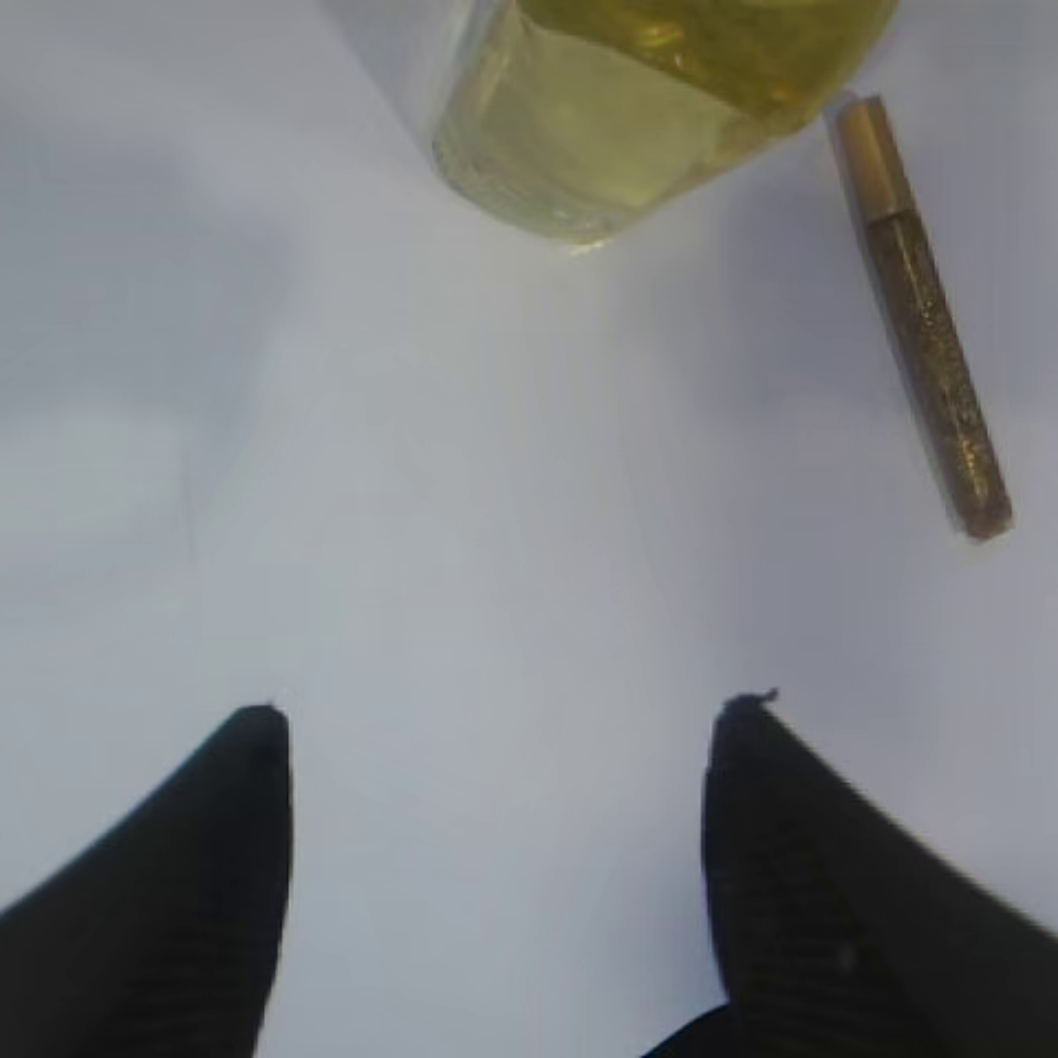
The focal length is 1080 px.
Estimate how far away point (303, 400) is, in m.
0.284
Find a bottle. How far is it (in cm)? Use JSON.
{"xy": [596, 109], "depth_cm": 19.1}
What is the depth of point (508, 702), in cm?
29.9
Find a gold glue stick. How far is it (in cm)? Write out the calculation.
Position in the image: (900, 247)
Opposite edges: (853, 104), (989, 538)
Apparent size = √((989 − 853)² + (538 − 104)²) = 455 px
Actual size ≈ 12.9 cm
Distance from the camera = focal length × actual size ÷ apparent size = 1080 × 12.9 ÷ 455 = 30.6 cm
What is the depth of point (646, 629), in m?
0.306
